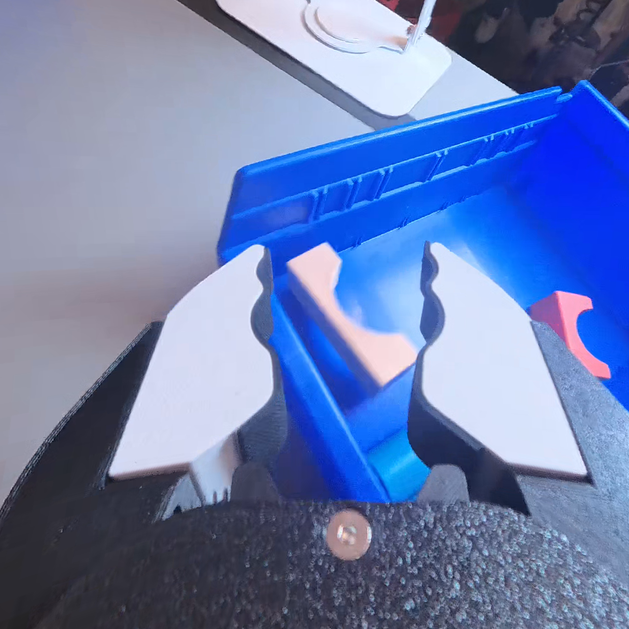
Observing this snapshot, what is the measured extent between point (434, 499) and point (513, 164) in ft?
1.100

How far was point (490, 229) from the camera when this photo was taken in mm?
309

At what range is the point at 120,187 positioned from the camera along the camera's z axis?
10.27 inches

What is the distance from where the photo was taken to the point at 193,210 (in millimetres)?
265

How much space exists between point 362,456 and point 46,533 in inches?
5.37

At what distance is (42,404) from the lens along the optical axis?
212 mm

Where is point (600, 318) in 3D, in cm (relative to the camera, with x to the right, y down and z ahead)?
(24.2, 0.2, 29.6)

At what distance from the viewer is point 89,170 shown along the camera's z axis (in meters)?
0.261

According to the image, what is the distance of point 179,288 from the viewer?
24.5 centimetres

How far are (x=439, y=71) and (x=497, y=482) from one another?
0.444 meters

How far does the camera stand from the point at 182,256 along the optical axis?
0.829ft

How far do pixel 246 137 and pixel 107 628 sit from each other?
309 millimetres

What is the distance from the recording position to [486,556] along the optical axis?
5.0 cm

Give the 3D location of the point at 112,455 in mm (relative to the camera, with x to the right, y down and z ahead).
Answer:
(-33, 23, 70)
